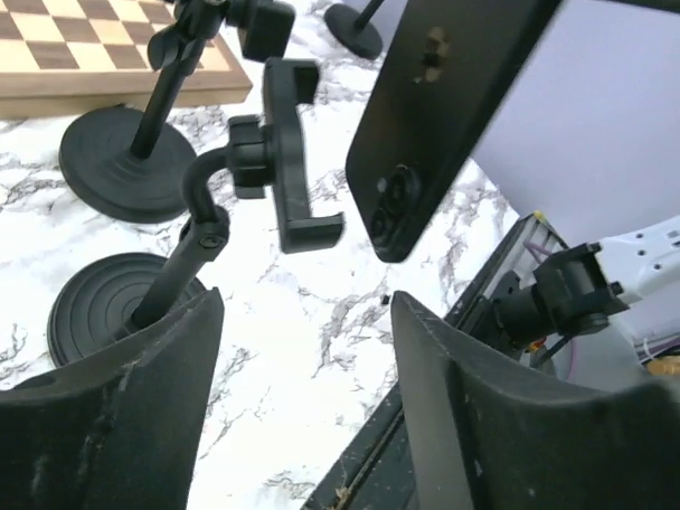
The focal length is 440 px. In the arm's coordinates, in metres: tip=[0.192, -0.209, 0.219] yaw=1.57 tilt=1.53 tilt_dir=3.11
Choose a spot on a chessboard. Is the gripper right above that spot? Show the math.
Chessboard: pixel (57, 40)
Spot straight below the gripper: (155, 432)
Offset right in the image: about -0.157 m
Offset up in the image: about 0.284 m
Image right, in the arm's axes = (cos(yaw), sin(yaw)) = (cos(1.57), sin(1.57)) = (0.001, 1.000)
Image up, in the arm's axes = (-sin(yaw), cos(yaw)) = (-1.000, 0.001)
Move = offset right * image right + offset up * image up = -0.157 * (0.001, 1.000) + 0.284 * (-1.000, 0.001) = (-0.284, -0.157) m
Target = tip + move = (0.192, -0.209) + (-0.284, -0.157) = (-0.092, -0.366) m
Distance to move = sqrt((-0.284)^2 + (-0.157)^2) = 0.325 m
Lined up (within 0.02 m)? 0.325 >= 0.02, so no
